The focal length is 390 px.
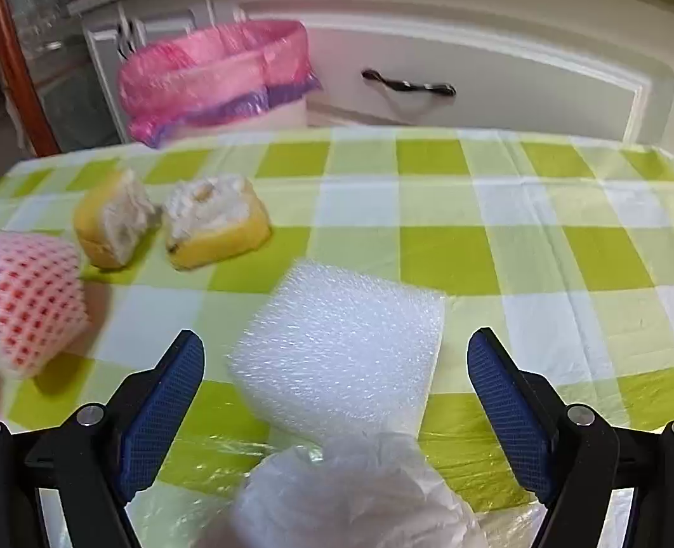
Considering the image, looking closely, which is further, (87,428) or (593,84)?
(593,84)

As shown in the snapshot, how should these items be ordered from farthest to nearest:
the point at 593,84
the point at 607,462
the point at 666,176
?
the point at 593,84 > the point at 666,176 > the point at 607,462

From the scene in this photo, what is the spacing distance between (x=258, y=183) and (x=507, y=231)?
18.7cm

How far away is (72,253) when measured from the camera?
195 mm

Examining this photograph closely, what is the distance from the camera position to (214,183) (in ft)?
0.82

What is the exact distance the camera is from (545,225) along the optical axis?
0.772 ft

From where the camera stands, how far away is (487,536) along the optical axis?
123 mm

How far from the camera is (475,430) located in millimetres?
156

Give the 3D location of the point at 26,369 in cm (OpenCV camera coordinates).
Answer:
(-16.9, 5.8, 16.1)

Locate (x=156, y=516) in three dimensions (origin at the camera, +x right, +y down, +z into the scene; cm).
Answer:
(-7.9, 11.1, 13.7)

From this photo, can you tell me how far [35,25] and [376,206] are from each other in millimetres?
1444

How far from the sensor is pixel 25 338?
15.7 centimetres

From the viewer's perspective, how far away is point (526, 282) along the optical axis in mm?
207

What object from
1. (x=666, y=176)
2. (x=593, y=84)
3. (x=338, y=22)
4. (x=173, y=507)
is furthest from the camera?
(x=338, y=22)

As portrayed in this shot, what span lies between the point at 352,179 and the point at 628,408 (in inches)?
9.41

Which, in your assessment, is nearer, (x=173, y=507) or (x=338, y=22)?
(x=173, y=507)

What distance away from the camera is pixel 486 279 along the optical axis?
21.1cm

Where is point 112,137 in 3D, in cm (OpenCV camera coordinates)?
(-92.3, -53.5, 133.6)

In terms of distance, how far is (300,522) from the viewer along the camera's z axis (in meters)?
0.09

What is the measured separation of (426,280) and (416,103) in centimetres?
32.1

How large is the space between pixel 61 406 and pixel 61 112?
141.8cm

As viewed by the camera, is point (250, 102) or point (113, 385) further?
point (250, 102)

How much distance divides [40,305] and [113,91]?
1.16 metres
